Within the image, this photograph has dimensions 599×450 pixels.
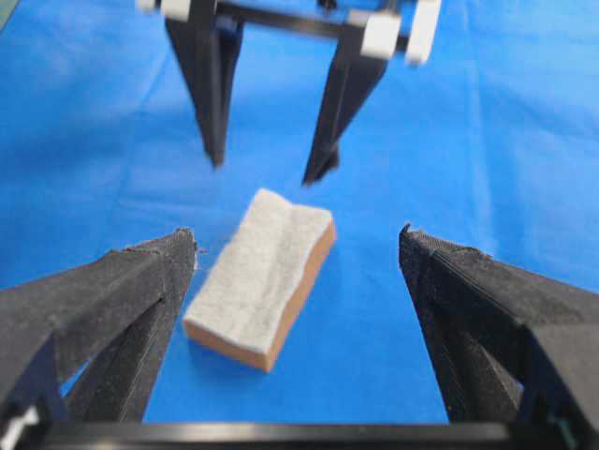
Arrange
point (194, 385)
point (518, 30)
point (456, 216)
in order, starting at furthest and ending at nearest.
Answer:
point (518, 30) > point (456, 216) > point (194, 385)

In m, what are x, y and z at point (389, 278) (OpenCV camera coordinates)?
(0.063, 0.036, 0.370)

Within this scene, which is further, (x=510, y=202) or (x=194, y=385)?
(x=510, y=202)

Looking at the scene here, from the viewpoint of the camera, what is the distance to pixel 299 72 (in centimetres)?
50.0

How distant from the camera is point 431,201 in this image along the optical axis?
0.413 m

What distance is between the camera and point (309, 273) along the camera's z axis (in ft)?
1.146

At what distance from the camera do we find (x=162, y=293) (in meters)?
0.141

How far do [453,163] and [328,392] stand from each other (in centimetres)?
20.1

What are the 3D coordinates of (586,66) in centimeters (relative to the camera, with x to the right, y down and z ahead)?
(25.5, -13.3, 50.7)

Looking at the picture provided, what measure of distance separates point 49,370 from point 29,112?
0.432m

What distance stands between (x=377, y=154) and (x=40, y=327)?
0.368 metres

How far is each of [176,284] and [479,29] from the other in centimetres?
47.7

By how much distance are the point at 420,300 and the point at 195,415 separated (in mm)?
206

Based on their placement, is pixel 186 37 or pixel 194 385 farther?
pixel 194 385

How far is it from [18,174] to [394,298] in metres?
0.280

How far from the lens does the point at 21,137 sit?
0.454 m

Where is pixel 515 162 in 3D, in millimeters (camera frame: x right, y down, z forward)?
(166, -43, 436)

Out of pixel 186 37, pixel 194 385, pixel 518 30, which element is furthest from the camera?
pixel 518 30

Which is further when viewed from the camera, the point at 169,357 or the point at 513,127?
the point at 513,127

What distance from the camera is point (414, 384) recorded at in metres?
0.325

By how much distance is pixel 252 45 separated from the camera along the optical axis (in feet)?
1.719

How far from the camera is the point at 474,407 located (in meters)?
0.122

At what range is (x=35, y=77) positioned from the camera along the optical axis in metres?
0.499
